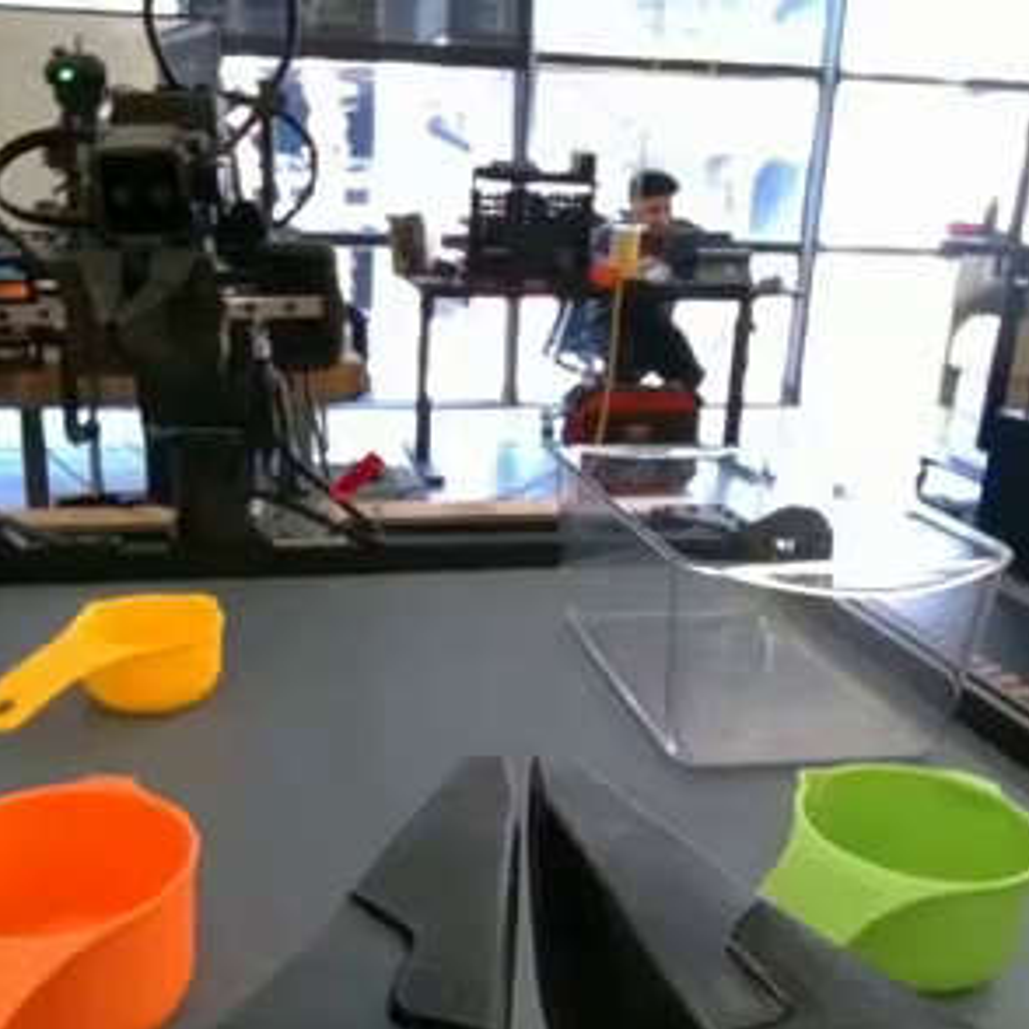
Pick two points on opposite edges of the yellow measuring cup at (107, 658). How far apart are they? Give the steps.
Real size ≈ 10.5 cm
Edge pixels: (13, 669), (222, 646)
Size in the image = √((222 − 13)² + (669 − 646)²) = 210 px
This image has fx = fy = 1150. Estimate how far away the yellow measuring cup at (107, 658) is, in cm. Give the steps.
Depth = focal length × real size ÷ size in the image = 1150 × 10.5 ÷ 210 = 57.5 cm
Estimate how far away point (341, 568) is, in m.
0.81
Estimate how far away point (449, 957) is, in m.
0.07
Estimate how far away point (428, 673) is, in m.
0.65
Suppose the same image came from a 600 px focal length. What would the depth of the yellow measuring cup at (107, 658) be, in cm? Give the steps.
Depth = focal length × real size ÷ size in the image = 600 × 10.5 ÷ 210 = 30.0 cm
